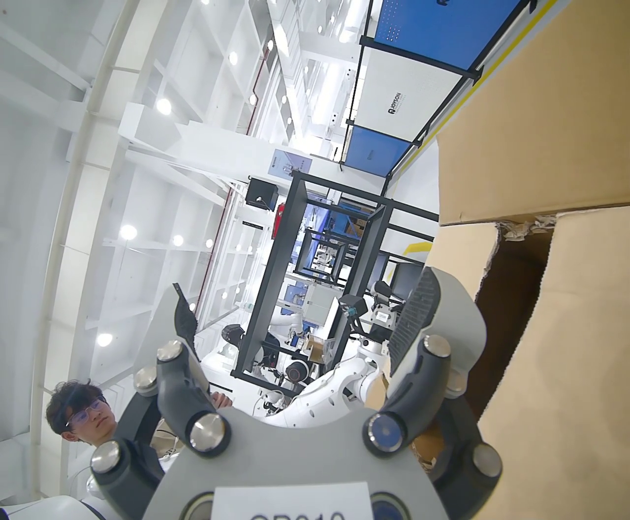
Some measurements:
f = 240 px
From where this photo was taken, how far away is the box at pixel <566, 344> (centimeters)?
12.1 cm, roughly.
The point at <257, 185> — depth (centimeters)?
The depth is 358.2 cm.
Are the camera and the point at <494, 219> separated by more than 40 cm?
nope
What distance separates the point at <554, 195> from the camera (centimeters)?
Somewhere near 14.2 cm.
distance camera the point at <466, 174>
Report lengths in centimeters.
It's 24.7 cm away.
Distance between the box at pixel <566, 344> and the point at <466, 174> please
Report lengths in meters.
Roughly 0.189 m.
